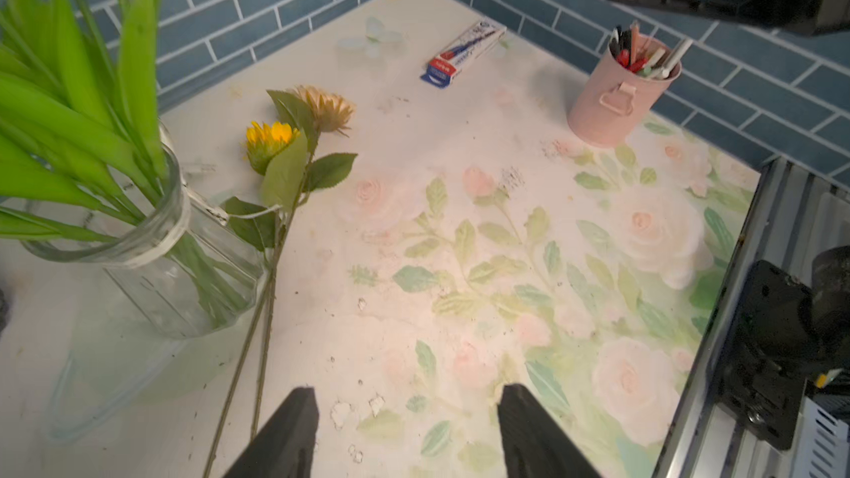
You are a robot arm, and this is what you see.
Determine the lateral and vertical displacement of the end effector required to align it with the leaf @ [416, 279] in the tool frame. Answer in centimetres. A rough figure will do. right by 1 cm / down by 17 cm
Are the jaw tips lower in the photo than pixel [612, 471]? no
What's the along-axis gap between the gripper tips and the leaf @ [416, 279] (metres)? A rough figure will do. 0.24 m
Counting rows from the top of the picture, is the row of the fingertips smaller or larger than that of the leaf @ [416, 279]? larger
